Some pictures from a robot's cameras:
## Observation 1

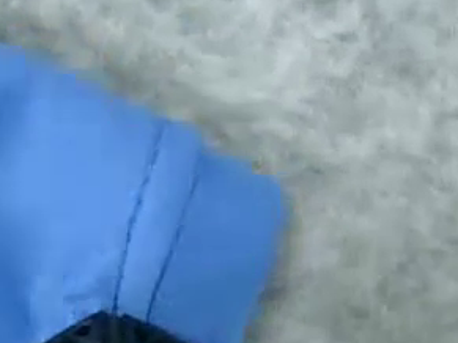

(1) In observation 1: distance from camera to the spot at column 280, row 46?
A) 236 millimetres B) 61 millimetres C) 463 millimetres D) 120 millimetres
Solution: D
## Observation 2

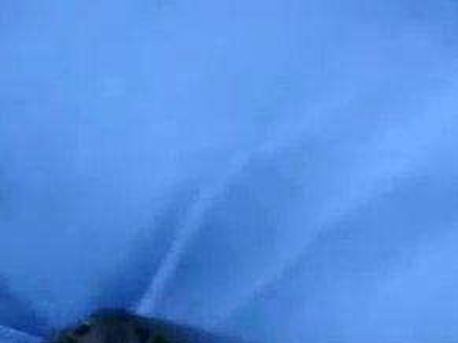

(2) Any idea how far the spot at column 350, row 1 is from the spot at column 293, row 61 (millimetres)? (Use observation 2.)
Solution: 12 millimetres
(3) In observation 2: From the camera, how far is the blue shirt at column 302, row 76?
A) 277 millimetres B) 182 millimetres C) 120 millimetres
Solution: C
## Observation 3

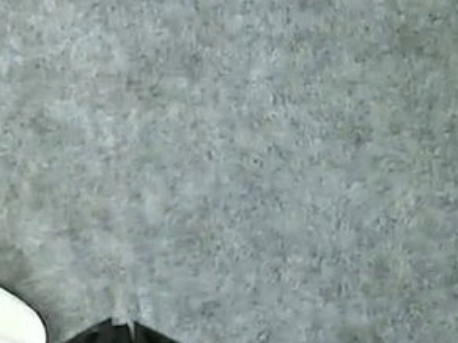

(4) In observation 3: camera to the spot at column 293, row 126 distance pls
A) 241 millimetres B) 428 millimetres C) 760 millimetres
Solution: A
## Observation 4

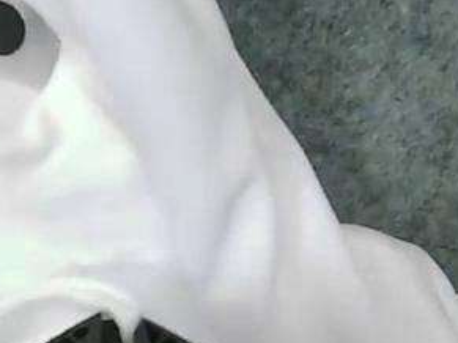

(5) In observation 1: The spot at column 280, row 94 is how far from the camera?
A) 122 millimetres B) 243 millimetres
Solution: A
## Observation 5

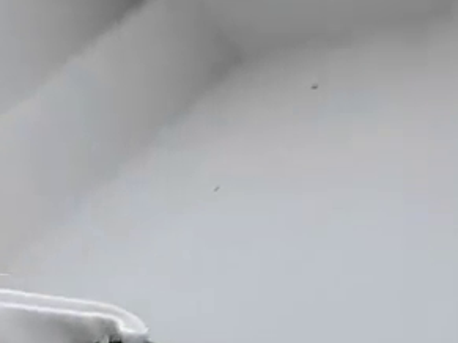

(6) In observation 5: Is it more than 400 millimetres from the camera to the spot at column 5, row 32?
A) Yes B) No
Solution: A
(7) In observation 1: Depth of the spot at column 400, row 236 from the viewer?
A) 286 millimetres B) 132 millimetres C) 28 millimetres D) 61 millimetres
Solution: B
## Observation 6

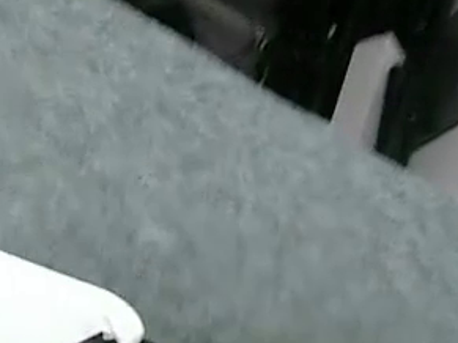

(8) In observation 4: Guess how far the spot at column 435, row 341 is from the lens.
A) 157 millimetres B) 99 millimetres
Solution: A
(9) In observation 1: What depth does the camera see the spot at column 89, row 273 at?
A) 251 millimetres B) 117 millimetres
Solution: B
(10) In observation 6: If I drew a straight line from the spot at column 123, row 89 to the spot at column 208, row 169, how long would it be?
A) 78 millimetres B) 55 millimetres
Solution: B
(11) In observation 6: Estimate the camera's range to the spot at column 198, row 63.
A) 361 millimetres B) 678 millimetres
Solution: A
